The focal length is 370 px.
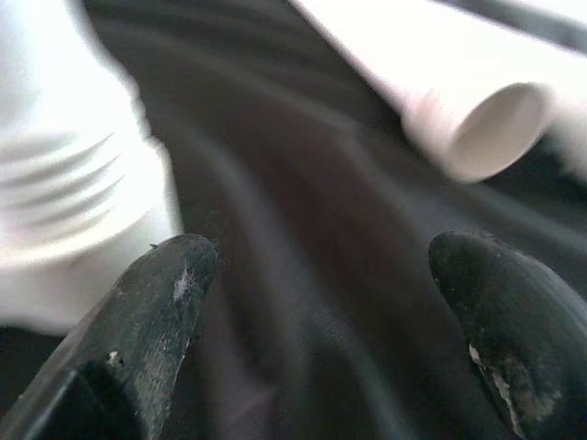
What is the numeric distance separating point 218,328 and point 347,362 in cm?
4.5

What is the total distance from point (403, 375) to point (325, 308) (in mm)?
34

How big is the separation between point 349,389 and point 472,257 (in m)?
0.062

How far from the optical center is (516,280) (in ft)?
0.226

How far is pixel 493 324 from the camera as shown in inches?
2.83

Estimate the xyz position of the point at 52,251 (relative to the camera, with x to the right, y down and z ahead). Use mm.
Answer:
(-53, 8, 82)

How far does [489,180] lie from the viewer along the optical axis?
6.94 inches

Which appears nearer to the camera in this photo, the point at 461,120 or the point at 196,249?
the point at 196,249

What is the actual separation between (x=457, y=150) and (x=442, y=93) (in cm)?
2.7

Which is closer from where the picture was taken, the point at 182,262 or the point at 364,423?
the point at 182,262

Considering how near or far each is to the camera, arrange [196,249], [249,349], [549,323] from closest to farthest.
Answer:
[549,323] < [196,249] < [249,349]

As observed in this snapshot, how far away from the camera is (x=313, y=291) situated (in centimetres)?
14.0

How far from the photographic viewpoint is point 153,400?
6.5cm

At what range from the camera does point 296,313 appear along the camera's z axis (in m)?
0.134

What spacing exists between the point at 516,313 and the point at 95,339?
71 millimetres

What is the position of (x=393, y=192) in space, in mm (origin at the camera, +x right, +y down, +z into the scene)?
(45, -10, 168)

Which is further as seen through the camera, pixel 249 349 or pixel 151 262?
pixel 249 349

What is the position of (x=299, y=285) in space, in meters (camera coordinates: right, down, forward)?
(0.002, 0.027, 0.141)

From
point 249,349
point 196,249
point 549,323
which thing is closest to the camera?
point 549,323

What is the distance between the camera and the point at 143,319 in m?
0.063

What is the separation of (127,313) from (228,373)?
0.220 feet

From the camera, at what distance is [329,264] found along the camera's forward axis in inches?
5.80

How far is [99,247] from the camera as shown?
85 mm
